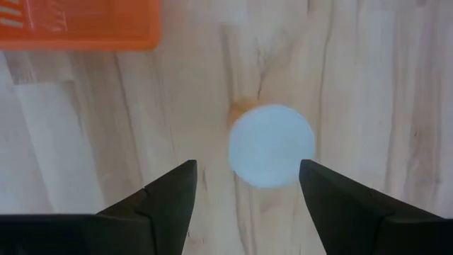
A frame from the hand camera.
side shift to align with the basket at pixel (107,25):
Left: 9.5 centimetres.
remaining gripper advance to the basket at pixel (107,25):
7.9 centimetres.
